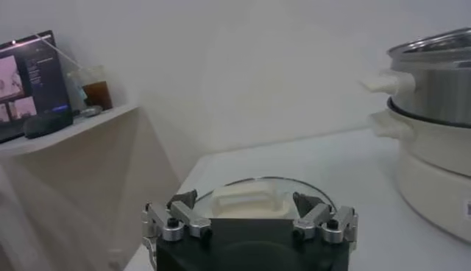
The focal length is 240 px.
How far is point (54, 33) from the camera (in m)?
0.736
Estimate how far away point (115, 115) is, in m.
0.662
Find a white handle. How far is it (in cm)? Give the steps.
Location: (388, 127)
Edge pixels: (371, 122), (411, 127)
Apparent span = sqrt((411 - 371)^2 + (127 - 122)^2) = 40 px
Physical span ≈ 5.6 cm
Distance from the camera = focal length * physical span / apparent span = 240 * 5.6 / 40 = 33.6 cm
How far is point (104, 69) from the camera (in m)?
0.739
